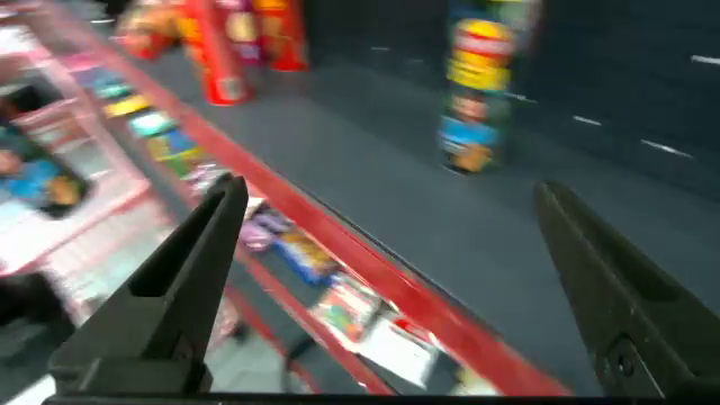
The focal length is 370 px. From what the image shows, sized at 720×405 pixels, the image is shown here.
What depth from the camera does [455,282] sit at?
343 millimetres

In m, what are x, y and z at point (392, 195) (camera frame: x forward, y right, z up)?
(0.431, 0.037, 0.012)

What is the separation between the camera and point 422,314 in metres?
0.347

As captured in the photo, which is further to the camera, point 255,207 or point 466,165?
point 255,207

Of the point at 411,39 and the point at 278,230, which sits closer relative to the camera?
the point at 411,39

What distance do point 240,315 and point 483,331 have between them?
3.584 ft

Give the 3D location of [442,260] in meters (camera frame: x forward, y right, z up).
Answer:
(0.361, 0.080, -0.054)

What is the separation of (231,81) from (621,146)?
0.545 m

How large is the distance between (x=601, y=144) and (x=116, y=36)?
3.431 ft

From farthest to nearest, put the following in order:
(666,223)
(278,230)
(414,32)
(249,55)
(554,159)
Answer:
(278,230), (249,55), (414,32), (554,159), (666,223)

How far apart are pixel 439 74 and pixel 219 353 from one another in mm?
1153

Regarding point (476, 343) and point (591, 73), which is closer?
point (476, 343)

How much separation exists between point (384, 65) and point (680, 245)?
0.495 meters

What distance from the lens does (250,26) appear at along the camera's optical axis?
0.643m

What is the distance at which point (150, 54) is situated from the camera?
0.768 meters

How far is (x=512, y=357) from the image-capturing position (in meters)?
0.295

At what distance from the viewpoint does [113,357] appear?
0.213 feet

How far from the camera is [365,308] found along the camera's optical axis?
2.458ft

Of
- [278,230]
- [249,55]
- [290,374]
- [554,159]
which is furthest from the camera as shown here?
[290,374]

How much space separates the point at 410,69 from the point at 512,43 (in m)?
0.306

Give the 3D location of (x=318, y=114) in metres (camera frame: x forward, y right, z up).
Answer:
(0.567, -0.063, 0.139)

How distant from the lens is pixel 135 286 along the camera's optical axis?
80 millimetres

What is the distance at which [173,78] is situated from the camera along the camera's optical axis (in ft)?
2.275
